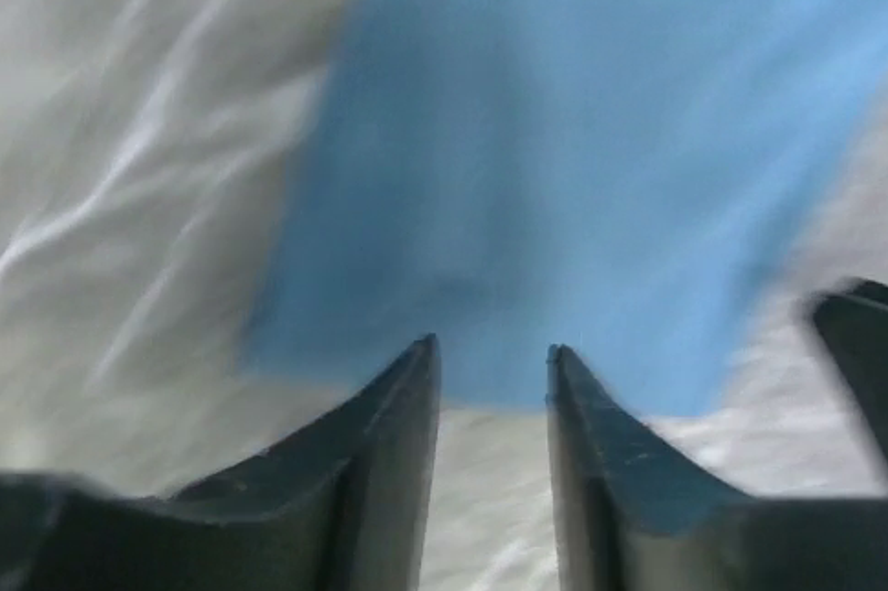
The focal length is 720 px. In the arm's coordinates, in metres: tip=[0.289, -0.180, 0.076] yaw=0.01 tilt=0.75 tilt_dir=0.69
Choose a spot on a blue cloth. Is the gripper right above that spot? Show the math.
Blue cloth: at (623, 41)
Where the gripper would land: (372, 262)
Error right in the image ≈ 0.077 m
Error up in the image ≈ 0.053 m
Image right, in the arm's axes = (cos(yaw), sin(yaw)) = (cos(0.01), sin(0.01)) = (1.000, 0.010)
Image up, in the arm's axes = (-sin(yaw), cos(yaw)) = (-0.010, 1.000)
Move = error right × image right + error up × image up = 0.077 × (1.000, 0.010) + 0.053 × (-0.010, 1.000) = (0.076, 0.054) m
New position = tip + move = (0.289, -0.180) + (0.076, 0.054) = (0.365, -0.126) m
Distance to move = √(0.076² + 0.054²) = 0.093 m
Lined up (within 0.02 m)? 0.093 ≥ 0.02, so no
